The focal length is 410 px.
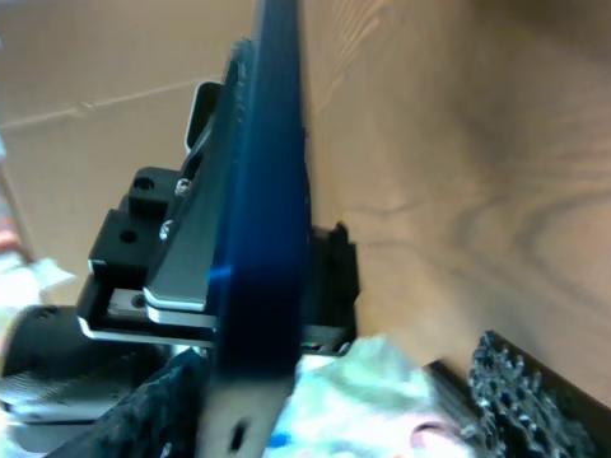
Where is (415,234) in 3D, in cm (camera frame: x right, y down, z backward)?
(12.7, 0.7, -46.7)

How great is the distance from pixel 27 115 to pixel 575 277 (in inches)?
33.45

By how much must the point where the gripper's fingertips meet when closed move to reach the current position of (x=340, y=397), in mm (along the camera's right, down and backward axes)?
(70, 322, -776)

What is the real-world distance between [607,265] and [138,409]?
0.224 metres

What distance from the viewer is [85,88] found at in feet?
2.457

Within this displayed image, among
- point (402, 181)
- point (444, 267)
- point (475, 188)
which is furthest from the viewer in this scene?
point (402, 181)

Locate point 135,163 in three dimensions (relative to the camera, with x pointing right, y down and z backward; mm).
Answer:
(-308, -120, -769)

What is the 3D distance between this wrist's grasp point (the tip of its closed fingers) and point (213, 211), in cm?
5.6

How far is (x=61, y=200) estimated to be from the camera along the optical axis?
2.484ft

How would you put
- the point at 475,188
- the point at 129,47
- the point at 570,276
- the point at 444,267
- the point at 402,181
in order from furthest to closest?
the point at 129,47
the point at 402,181
the point at 444,267
the point at 475,188
the point at 570,276

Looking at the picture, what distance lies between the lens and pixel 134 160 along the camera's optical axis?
0.768 meters

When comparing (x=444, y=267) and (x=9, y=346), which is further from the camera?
(x=444, y=267)

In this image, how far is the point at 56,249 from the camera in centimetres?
76.1

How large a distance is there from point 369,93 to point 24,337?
405mm

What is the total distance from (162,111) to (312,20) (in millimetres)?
319

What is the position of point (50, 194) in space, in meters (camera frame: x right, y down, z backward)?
(-0.451, -0.062, -0.754)

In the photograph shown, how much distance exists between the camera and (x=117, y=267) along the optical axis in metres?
0.154

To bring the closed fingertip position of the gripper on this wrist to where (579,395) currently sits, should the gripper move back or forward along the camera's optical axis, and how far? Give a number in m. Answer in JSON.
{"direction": "back", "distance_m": 0.031}

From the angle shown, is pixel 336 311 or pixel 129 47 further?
pixel 129 47

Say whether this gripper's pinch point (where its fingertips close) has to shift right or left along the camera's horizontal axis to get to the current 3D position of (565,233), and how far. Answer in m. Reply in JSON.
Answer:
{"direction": "right", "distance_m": 0.142}

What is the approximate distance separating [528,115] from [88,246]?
75.5 centimetres

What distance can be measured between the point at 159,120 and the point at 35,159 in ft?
0.733

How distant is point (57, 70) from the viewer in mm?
741

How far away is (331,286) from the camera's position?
15.3 cm

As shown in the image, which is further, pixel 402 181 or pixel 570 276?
pixel 402 181

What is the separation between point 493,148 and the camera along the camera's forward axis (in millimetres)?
270

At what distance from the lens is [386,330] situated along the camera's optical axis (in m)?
0.763
